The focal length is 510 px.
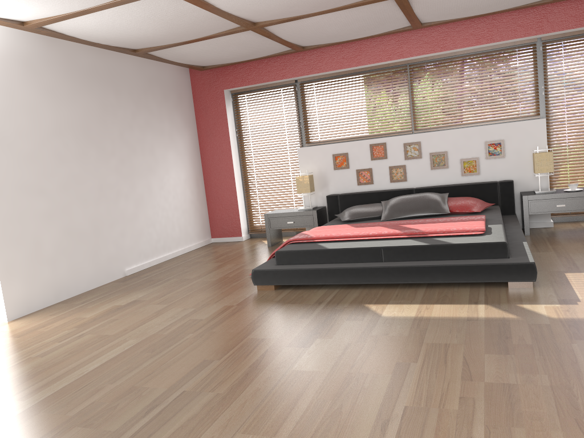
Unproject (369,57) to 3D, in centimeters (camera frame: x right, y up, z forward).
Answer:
(94, 197, 615)

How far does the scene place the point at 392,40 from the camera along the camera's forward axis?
19.8 ft

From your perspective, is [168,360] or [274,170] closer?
[168,360]

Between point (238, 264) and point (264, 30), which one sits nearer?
point (264, 30)

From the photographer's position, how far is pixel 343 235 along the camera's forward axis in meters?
4.49

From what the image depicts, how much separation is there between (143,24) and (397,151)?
3.24m

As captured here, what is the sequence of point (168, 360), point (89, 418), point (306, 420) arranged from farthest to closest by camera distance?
1. point (168, 360)
2. point (89, 418)
3. point (306, 420)

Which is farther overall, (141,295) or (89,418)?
(141,295)

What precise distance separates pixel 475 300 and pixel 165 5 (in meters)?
3.18

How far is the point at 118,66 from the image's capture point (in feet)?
18.6

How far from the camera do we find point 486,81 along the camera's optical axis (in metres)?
5.90

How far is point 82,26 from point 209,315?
8.58 feet

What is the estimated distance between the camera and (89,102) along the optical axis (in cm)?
523

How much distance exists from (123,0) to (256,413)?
3079 mm

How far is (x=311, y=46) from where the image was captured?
6.08 m

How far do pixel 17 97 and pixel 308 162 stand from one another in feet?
11.1

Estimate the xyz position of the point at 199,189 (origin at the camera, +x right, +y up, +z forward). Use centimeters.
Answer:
(-130, 41, 710)

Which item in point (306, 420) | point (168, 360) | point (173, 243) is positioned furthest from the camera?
point (173, 243)

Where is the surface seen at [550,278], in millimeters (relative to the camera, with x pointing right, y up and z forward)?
(1903, -434, 3722)

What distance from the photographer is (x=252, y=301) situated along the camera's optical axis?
398 cm

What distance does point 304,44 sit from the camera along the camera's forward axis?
5898mm

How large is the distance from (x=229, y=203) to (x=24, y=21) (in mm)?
3615

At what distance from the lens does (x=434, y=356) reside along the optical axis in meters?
2.59
